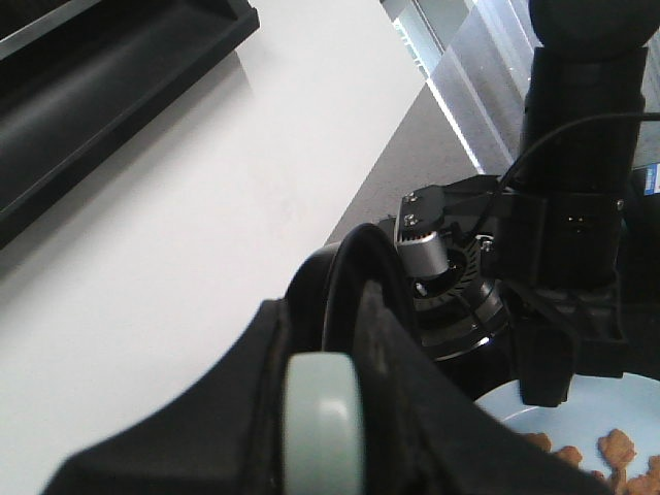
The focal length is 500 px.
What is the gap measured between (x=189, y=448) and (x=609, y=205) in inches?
10.08

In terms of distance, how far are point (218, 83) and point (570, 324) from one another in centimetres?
56.4

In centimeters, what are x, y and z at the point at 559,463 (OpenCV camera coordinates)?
(2.8, 2.9, 6.3)

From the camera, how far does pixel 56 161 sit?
0.484 meters

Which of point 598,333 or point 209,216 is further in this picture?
point 209,216

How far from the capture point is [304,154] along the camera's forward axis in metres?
0.783

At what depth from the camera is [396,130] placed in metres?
0.970

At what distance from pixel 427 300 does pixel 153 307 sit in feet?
0.999

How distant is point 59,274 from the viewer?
1.662 ft

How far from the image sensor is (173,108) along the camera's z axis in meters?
0.629

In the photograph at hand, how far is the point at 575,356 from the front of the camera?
25.0 cm

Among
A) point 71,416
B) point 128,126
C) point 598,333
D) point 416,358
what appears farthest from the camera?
point 128,126

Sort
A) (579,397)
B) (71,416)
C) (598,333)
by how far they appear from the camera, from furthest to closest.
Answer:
(71,416) > (579,397) > (598,333)

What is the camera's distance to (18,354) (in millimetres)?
472

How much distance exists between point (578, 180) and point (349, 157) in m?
0.613

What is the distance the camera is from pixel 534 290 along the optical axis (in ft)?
0.915

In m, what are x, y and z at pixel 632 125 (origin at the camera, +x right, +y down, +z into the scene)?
(0.144, -0.048, 0.244)

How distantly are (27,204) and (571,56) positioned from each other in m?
0.443

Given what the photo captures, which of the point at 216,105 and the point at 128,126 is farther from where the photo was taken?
the point at 216,105

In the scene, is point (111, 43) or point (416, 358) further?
point (111, 43)

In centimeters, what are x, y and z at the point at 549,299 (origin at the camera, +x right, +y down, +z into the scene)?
(11.6, 4.0, 27.0)

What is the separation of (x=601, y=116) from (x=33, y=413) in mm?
519

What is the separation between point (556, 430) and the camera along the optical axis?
1.074 feet
